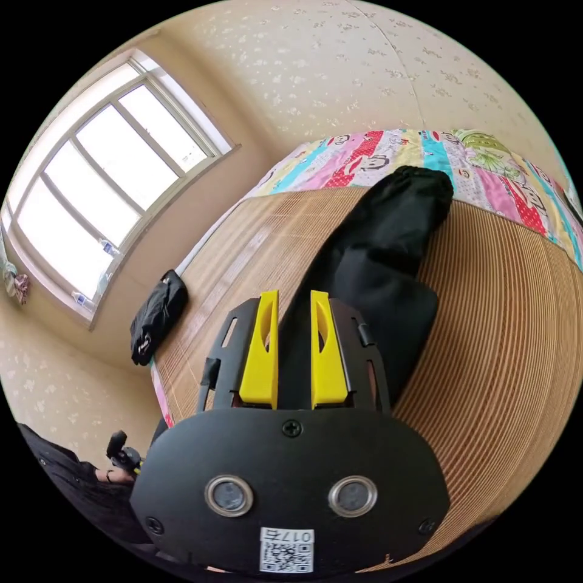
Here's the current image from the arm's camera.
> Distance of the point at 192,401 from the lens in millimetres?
322mm
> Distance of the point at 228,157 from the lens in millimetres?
1081mm
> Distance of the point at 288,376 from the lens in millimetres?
249mm
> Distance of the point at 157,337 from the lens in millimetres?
471mm
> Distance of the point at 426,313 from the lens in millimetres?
181mm
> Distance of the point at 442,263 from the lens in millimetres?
225mm
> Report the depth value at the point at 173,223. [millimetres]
1012mm
